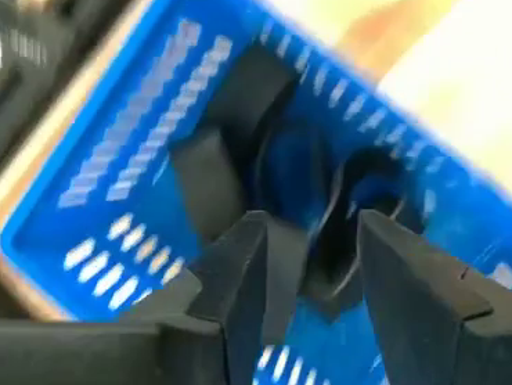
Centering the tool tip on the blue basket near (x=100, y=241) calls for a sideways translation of eight centimetres to the left.
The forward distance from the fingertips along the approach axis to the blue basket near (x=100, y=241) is five centimetres.
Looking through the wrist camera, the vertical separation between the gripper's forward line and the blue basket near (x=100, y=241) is three centimetres down.
